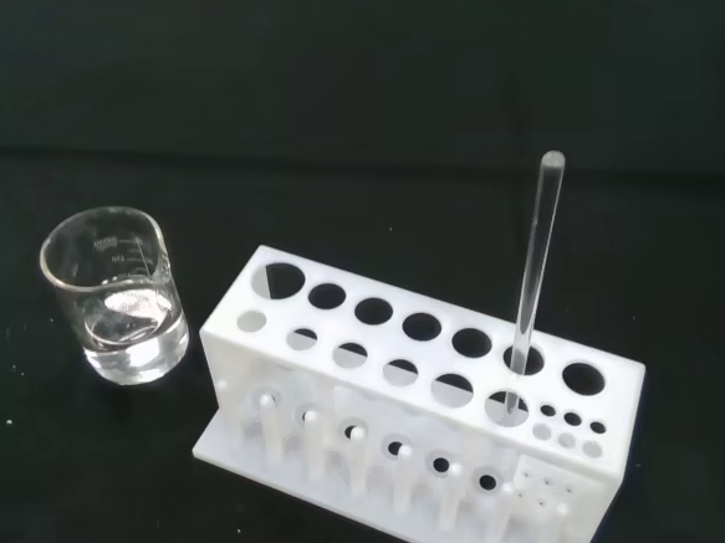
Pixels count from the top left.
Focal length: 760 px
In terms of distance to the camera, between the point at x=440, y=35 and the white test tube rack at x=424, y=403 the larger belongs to the point at x=440, y=35.
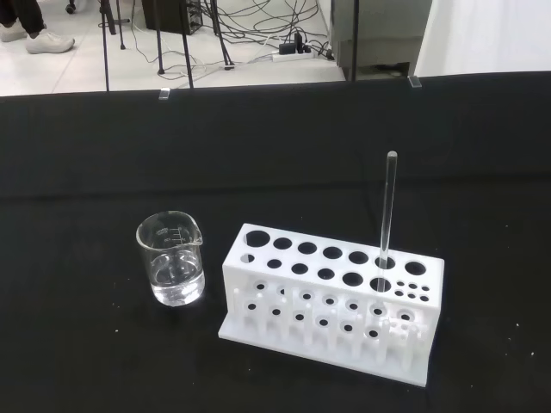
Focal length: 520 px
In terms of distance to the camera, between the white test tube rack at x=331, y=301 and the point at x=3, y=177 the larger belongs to the point at x=3, y=177.
